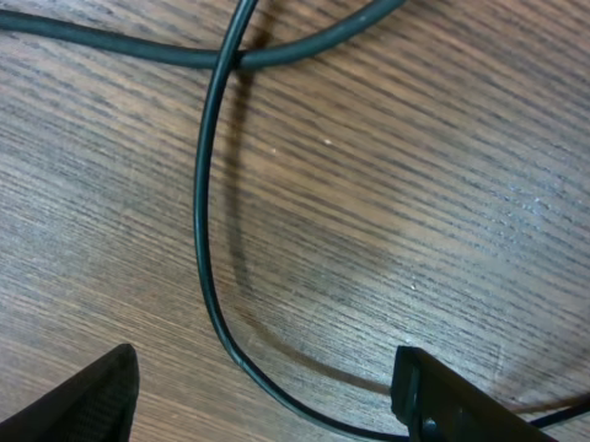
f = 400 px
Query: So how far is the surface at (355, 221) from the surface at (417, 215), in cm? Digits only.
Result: 1.6
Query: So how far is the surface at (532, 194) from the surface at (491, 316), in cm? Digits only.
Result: 3.7
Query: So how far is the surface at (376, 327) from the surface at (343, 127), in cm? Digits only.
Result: 6.1
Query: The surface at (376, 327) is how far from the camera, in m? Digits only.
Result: 0.120
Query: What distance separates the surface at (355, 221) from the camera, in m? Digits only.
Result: 0.105
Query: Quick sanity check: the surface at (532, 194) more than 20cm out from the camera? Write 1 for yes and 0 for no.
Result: 0
